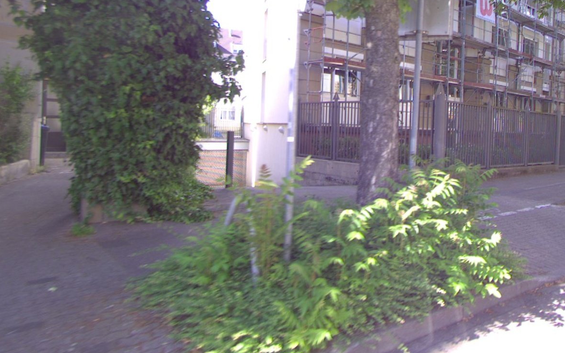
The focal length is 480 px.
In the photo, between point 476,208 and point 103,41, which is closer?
point 103,41

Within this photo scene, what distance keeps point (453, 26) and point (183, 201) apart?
4437 mm

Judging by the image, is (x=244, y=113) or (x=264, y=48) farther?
(x=244, y=113)

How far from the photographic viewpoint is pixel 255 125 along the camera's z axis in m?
27.1

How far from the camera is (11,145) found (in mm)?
10731

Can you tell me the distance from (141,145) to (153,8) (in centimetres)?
162

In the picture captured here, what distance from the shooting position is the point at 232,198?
871 cm

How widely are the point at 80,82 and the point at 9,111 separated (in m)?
6.25

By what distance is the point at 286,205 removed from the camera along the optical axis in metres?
7.98

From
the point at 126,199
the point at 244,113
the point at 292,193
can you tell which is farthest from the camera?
the point at 244,113

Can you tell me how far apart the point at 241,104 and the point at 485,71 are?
15.1 metres

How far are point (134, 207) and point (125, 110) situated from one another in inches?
53.5

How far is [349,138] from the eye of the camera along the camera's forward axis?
47.4 ft

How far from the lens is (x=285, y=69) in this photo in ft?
56.3

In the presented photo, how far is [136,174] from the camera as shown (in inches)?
249

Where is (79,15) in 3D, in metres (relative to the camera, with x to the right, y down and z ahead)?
(-2.35, -1.82, 5.75)

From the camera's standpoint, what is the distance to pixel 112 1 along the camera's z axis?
5.45 m

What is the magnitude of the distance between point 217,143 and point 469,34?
52.4ft

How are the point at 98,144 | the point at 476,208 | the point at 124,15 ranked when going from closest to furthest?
1. the point at 124,15
2. the point at 98,144
3. the point at 476,208

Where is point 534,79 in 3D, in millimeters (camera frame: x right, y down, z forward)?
(15305, -5605, 27115)

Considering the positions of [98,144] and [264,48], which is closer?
[98,144]

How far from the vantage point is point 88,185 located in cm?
623

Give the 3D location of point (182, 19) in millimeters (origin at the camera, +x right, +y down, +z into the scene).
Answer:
(-1225, -1863, 5922)
